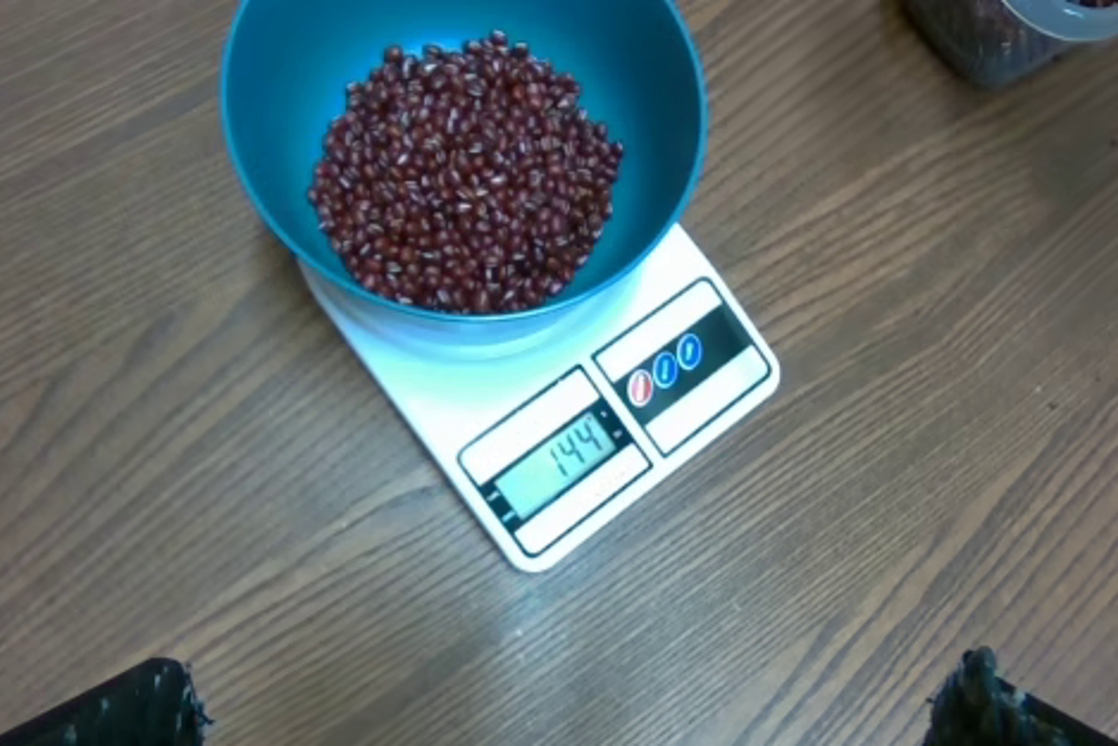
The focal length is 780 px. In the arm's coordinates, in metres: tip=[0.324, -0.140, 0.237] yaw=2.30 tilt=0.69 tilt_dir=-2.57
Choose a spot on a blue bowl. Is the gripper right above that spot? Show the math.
Blue bowl: at (306, 46)
Where the gripper would land: (498, 635)
Error right in the picture: about -0.084 m
Error up in the picture: about 0.218 m
Picture right, in the arm's axes = (cos(yaw), sin(yaw)) = (cos(2.30), sin(2.30)) = (-0.666, 0.746)
Picture up, in the arm's axes = (-sin(yaw), cos(yaw)) = (-0.746, -0.666)
Move = error right * picture right + error up * picture up = -0.084 * (-0.666, 0.746) + 0.218 * (-0.746, -0.666) = (-0.107, -0.208) m
Goal = tip + move = (0.324, -0.140) + (-0.107, -0.208) = (0.217, -0.348) m
Distance to move = sqrt((-0.107)^2 + (-0.208)^2) = 0.234 m
Lined up (within 0.02 m)? 0.234 >= 0.02, so no
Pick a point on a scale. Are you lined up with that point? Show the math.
Scale: at (561, 408)
Where the gripper would land: (498, 635)
Error right in the picture: about 0.023 m
Error up in the picture: about 0.096 m
Picture right, in the arm's axes = (cos(yaw), sin(yaw)) = (cos(2.30), sin(2.30)) = (-0.666, 0.746)
Picture up, in the arm's axes = (-sin(yaw), cos(yaw)) = (-0.746, -0.666)
Move = error right * picture right + error up * picture up = 0.023 * (-0.666, 0.746) + 0.096 * (-0.746, -0.666) = (-0.087, -0.047) m
Goal = tip + move = (0.324, -0.140) + (-0.087, -0.047) = (0.237, -0.187) m
Distance to move = sqrt((-0.087)^2 + (-0.047)^2) = 0.099 m
Lined up (within 0.02 m)? 0.099 >= 0.02, so no
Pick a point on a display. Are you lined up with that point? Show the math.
Display: at (551, 468)
Where the gripper would land: (498, 635)
Error right in the picture: about 0.019 m
Error up in the picture: about 0.070 m
Picture right, in the arm's axes = (cos(yaw), sin(yaw)) = (cos(2.30), sin(2.30)) = (-0.666, 0.746)
Picture up, in the arm's axes = (-sin(yaw), cos(yaw)) = (-0.746, -0.666)
Move = error right * picture right + error up * picture up = 0.019 * (-0.666, 0.746) + 0.070 * (-0.746, -0.666) = (-0.065, -0.032) m
Goal = tip + move = (0.324, -0.140) + (-0.065, -0.032) = (0.259, -0.172) m
Distance to move = sqrt((-0.065)^2 + (-0.032)^2) = 0.072 m
Lined up (within 0.02 m)? 0.072 >= 0.02, so no
